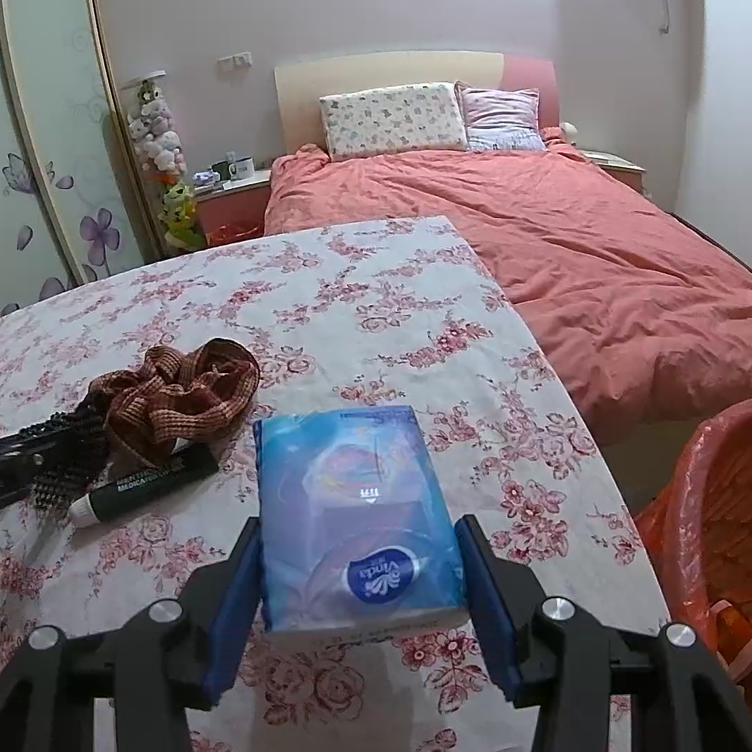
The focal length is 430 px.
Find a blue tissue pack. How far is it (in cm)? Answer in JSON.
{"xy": [356, 531], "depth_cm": 10.8}
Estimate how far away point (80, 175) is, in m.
1.394
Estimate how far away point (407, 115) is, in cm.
166.5
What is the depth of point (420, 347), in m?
0.256
